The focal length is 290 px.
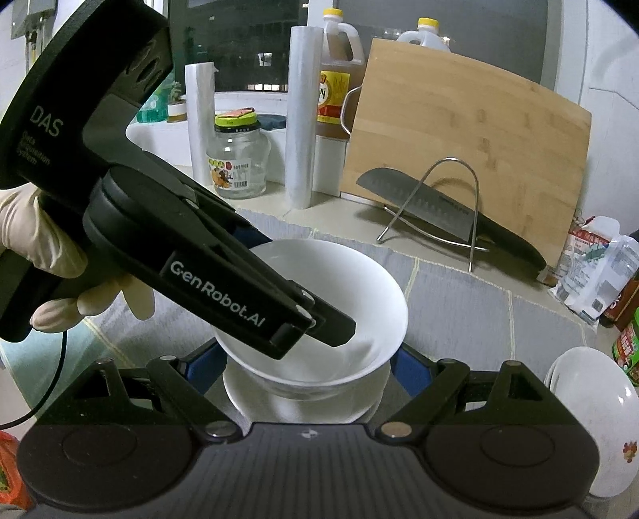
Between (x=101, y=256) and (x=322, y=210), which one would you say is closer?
(x=101, y=256)

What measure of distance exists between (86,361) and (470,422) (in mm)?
321

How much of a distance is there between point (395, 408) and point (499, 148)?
351 millimetres

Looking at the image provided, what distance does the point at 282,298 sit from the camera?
0.310 feet

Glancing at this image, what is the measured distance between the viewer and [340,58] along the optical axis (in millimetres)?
402

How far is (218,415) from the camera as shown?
61 millimetres

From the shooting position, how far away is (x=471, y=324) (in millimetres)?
307

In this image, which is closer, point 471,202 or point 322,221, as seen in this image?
point 471,202

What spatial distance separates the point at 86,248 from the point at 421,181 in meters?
0.37

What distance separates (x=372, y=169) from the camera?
1.268 feet

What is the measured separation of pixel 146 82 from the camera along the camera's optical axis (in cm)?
10.2

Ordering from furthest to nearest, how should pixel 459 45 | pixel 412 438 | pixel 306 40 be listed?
pixel 459 45 → pixel 306 40 → pixel 412 438

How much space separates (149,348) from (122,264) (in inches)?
8.86

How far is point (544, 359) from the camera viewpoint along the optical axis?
0.861 feet

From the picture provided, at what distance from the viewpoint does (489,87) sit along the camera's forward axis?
0.956ft

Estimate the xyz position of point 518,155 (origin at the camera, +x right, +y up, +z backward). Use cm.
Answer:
(28.5, 16.0, -30.6)

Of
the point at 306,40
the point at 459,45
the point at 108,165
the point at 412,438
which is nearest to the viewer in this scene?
the point at 412,438

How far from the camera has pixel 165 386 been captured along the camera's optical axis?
71mm

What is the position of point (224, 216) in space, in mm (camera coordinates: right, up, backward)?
(-54, 35, -180)

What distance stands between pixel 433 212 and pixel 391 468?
1.261 feet

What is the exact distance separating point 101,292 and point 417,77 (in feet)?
1.42

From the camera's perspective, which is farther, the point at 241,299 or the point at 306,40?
the point at 306,40

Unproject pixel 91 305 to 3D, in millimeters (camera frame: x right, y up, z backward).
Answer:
(-106, -16, -115)
